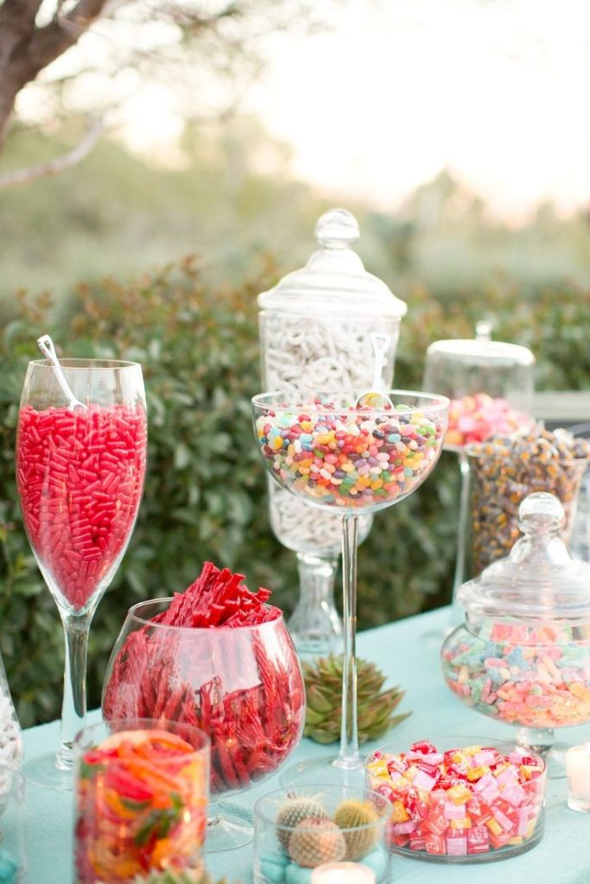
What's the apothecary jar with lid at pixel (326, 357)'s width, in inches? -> 6.5
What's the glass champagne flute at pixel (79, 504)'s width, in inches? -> 4.9
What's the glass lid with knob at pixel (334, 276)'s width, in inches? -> 7.2
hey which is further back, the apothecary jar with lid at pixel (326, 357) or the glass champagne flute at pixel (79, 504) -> apothecary jar with lid
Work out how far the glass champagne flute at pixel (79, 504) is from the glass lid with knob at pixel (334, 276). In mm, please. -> 565
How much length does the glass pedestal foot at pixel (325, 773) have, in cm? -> 9.2
